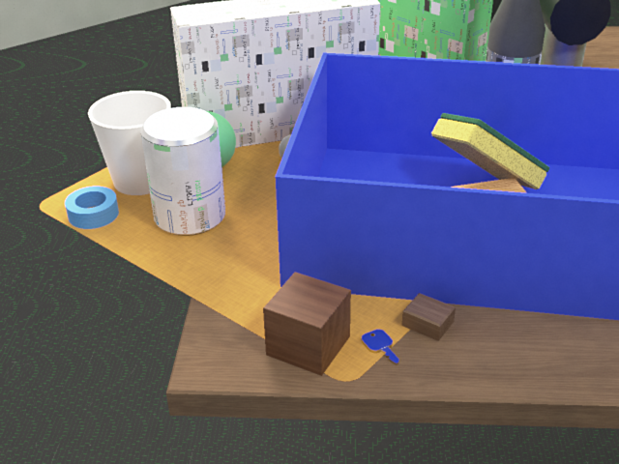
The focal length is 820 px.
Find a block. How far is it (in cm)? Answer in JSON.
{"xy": [308, 323], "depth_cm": 64.1}
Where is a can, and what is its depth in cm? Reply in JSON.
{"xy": [184, 170], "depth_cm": 78.0}
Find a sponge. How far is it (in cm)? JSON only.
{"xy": [489, 150], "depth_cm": 80.2}
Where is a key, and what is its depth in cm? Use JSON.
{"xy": [379, 344], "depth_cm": 69.1}
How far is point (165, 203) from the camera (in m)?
0.806
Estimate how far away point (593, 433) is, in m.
1.722
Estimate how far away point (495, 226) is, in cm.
68.2
